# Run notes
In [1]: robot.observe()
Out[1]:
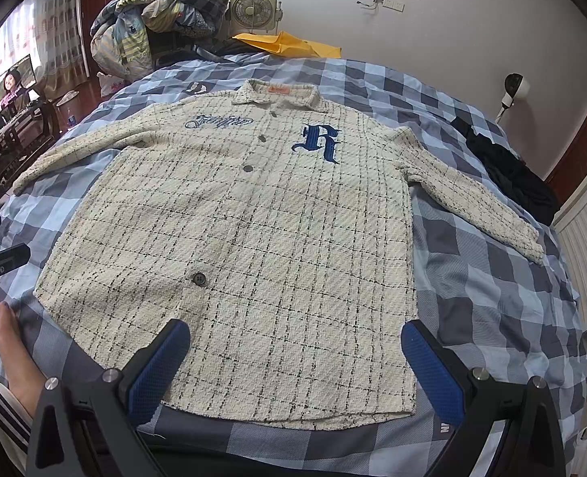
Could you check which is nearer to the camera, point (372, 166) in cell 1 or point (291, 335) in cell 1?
point (291, 335) in cell 1
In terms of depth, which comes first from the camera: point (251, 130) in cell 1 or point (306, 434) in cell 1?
point (306, 434) in cell 1
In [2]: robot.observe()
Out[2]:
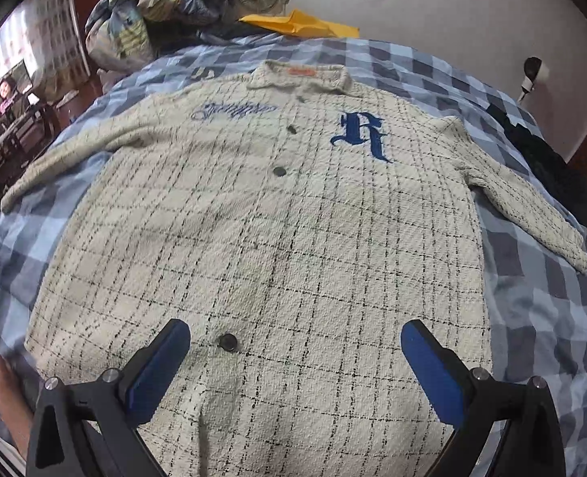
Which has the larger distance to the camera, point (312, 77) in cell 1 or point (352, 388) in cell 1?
point (312, 77) in cell 1
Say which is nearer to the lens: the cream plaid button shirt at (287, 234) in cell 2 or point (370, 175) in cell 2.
cream plaid button shirt at (287, 234) in cell 2
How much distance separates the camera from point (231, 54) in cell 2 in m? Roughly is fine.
0.55
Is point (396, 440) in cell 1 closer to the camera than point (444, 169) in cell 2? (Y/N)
Y.
